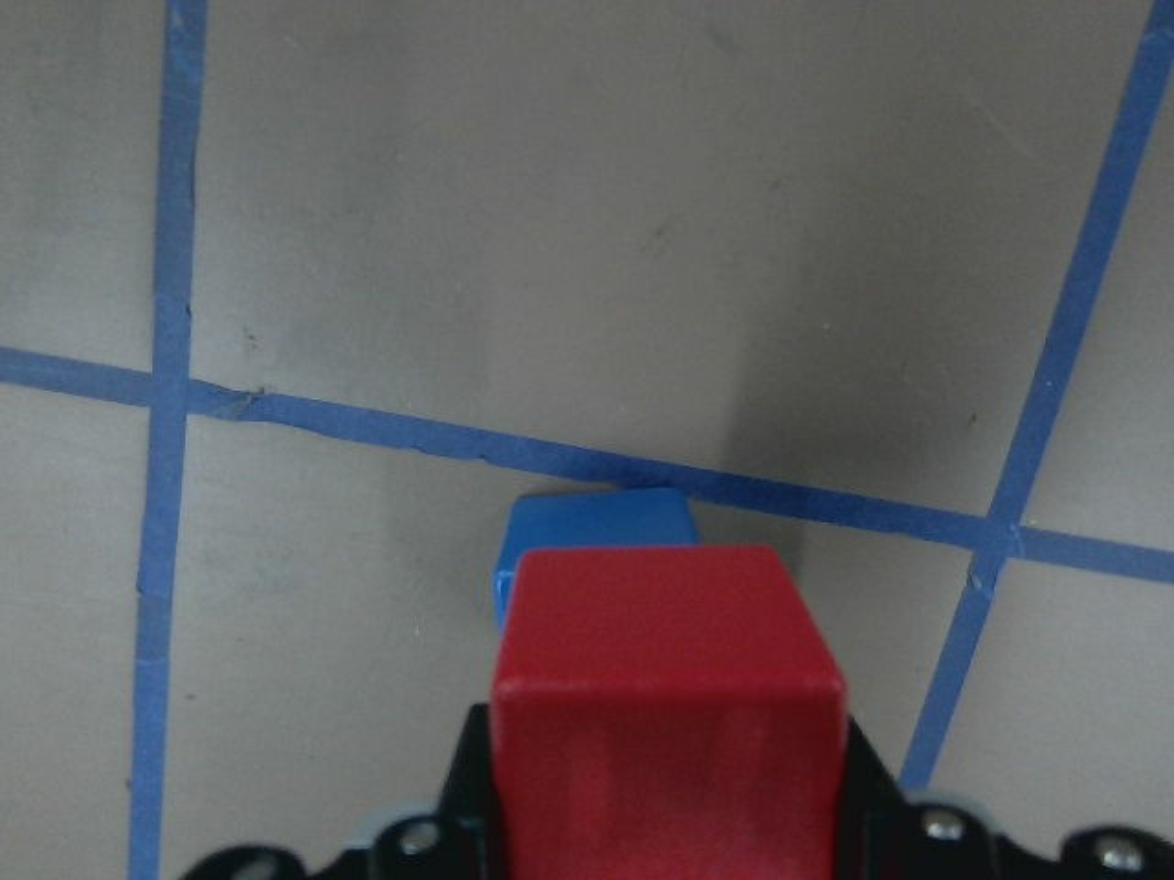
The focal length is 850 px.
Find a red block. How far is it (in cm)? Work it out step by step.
Position in the image: (670, 714)
Edges: (492, 713), (844, 713)
Size in the image = 844 - 492 = 352 px
True size ≈ 5.0 cm
Depth = focal length * true size / size in the image = 850 * 5.0 / 352 = 12.1 cm
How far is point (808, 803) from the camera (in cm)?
12.4
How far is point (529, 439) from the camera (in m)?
0.236
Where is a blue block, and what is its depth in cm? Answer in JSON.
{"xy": [633, 517], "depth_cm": 21.9}
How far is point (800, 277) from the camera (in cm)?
22.5
